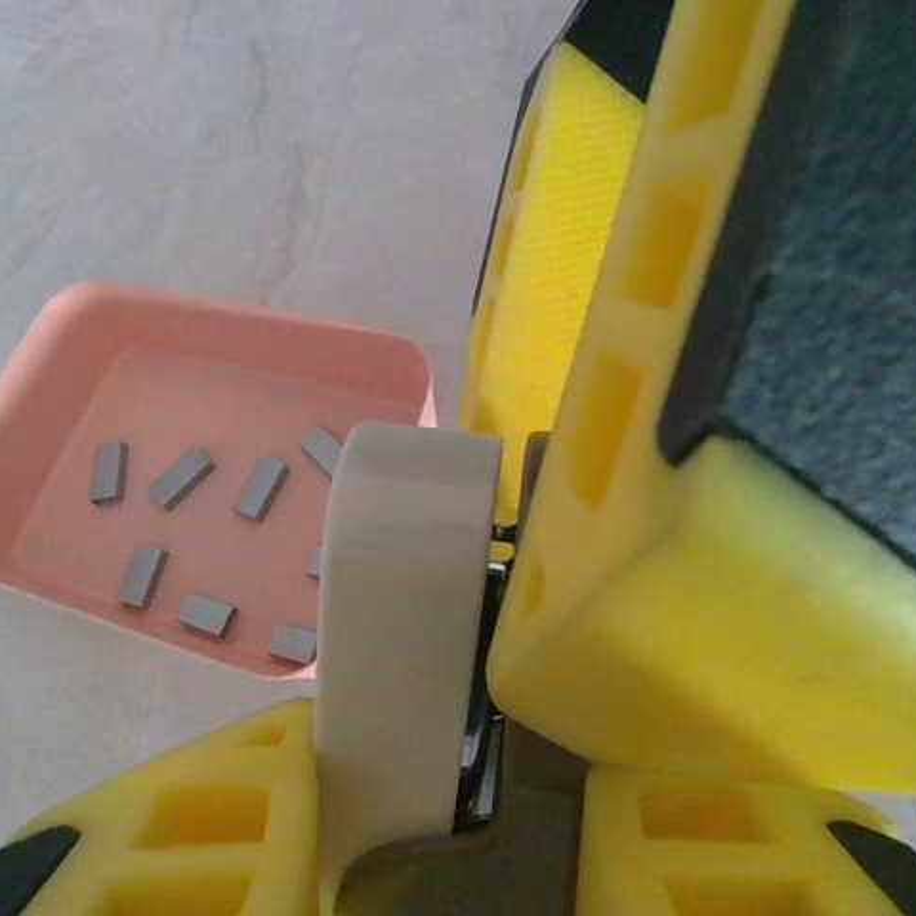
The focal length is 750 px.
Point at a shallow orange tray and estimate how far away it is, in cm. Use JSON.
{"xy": [168, 373], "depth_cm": 34.5}
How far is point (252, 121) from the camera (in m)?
0.410
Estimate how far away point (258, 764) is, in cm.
7.3
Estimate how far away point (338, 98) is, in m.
0.405
